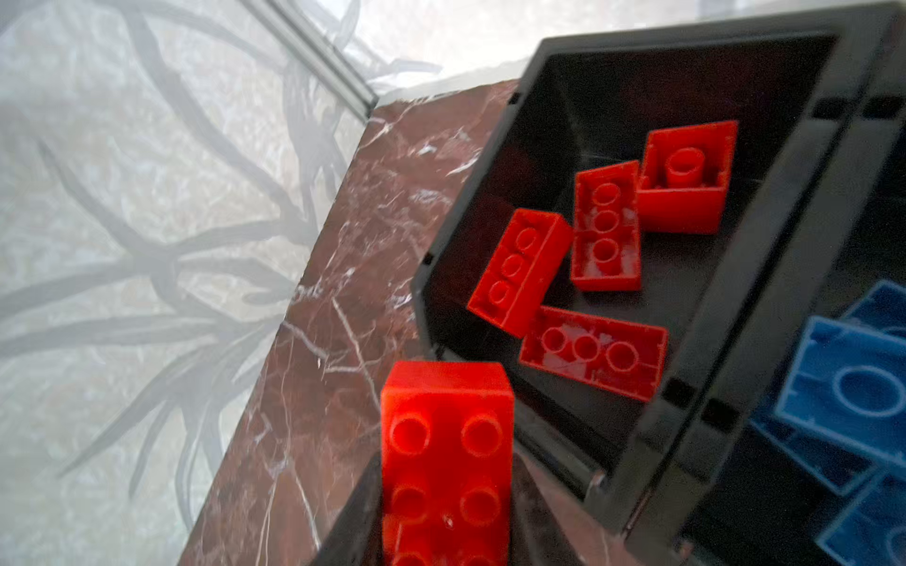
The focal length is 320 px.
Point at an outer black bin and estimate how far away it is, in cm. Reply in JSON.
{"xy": [662, 78], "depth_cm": 14.0}
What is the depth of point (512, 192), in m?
0.183
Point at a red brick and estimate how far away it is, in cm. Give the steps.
Position in the image: (445, 441)
Opposite edges: (381, 463), (511, 463)
Size in the image = 511 - 381 = 130 px
True size ~ 3.1 cm
Distance = focal length * true size / size in the image = 320 * 3.1 / 130 = 7.6 cm
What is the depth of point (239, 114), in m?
0.368
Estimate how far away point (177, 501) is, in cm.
40.4
